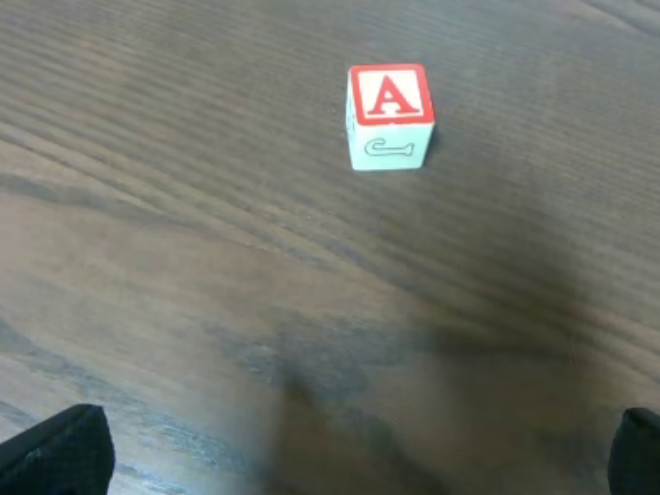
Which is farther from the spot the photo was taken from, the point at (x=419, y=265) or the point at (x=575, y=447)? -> point at (x=419, y=265)
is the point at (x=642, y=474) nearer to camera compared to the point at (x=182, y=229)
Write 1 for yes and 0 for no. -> 1
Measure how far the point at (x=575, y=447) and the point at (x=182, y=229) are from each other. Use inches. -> 6.4
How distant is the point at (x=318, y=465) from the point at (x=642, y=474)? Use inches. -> 4.5
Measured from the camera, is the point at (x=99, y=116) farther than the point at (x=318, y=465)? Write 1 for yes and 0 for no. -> 1
